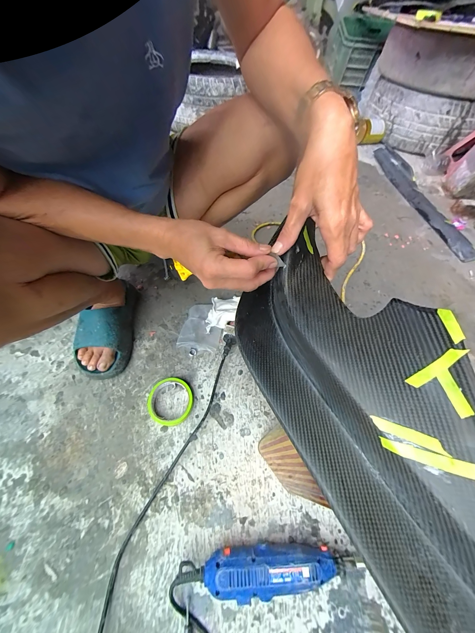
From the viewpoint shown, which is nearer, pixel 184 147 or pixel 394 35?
pixel 184 147

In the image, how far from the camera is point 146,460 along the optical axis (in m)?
0.43

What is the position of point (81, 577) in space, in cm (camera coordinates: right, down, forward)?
(-23.4, 39.3, 34.2)

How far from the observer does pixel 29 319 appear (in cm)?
24.7

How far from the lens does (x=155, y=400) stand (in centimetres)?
47.9

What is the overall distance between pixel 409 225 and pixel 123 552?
1245mm

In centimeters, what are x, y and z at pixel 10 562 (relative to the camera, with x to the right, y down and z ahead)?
(-34.6, 37.6, 34.7)

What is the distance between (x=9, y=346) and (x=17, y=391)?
120 mm

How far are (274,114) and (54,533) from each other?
68.4 centimetres

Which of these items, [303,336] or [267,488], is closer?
[303,336]

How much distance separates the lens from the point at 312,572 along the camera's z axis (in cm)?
32.9

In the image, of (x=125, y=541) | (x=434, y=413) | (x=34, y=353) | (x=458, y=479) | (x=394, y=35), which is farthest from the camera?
(x=394, y=35)

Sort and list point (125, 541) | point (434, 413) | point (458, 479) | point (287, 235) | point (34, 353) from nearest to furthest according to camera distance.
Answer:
point (458, 479), point (434, 413), point (287, 235), point (125, 541), point (34, 353)

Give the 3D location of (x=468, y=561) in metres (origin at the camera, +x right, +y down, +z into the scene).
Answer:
(0.160, 0.171, 0.158)

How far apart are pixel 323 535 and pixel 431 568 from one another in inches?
10.75

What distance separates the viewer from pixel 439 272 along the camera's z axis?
0.75m

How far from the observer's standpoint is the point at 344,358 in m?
0.22

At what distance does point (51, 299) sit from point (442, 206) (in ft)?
4.52

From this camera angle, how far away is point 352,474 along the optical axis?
8.13 inches

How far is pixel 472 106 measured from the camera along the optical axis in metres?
1.05

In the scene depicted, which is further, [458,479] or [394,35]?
[394,35]

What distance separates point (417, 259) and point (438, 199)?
0.48m

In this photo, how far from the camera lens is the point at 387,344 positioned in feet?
0.73
